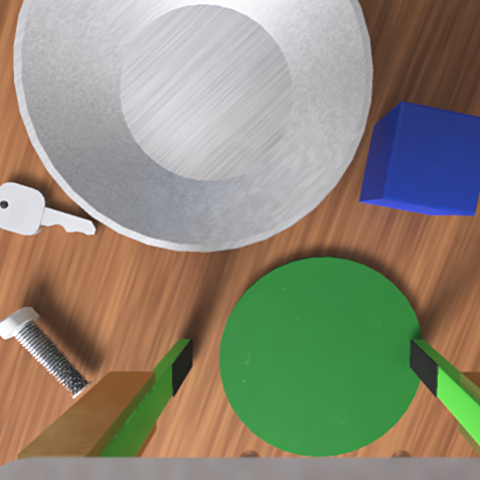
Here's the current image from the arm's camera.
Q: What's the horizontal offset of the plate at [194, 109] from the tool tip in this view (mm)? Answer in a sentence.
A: Compared with the fingertips, the plate at [194, 109] sits off to the side by 51 millimeters to the left.
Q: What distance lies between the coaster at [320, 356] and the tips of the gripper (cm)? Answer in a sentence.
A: The distance separating the coaster at [320, 356] from the fingertips is 1.0 centimeters.
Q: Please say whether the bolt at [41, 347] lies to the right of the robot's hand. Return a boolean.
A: False
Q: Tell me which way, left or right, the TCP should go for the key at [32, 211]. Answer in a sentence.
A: For alignment with the key at [32, 211], the direction of travel is left.
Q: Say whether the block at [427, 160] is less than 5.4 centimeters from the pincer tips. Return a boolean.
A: False
